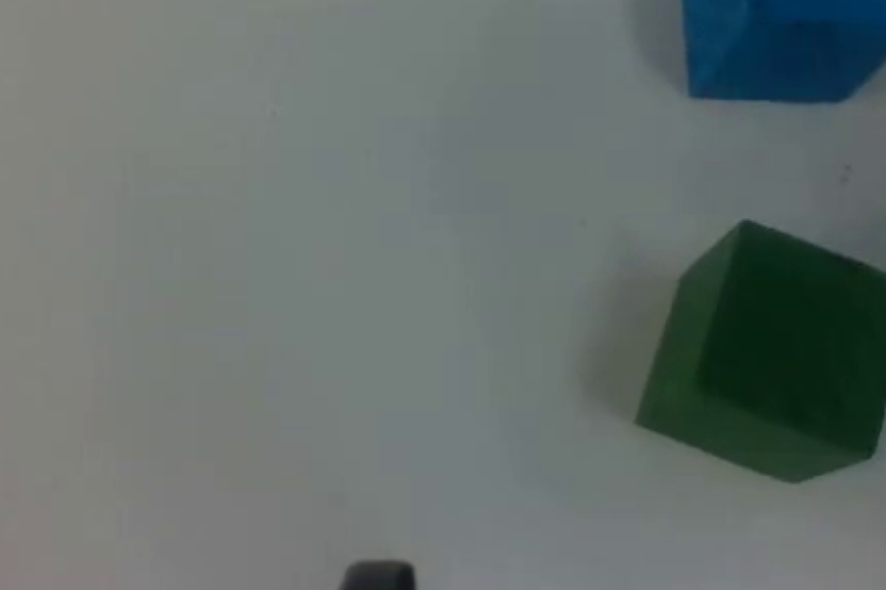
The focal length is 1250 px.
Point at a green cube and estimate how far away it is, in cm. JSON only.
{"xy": [772, 376], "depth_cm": 31.4}
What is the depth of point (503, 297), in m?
0.363
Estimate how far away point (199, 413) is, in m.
0.342
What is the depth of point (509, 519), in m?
0.345
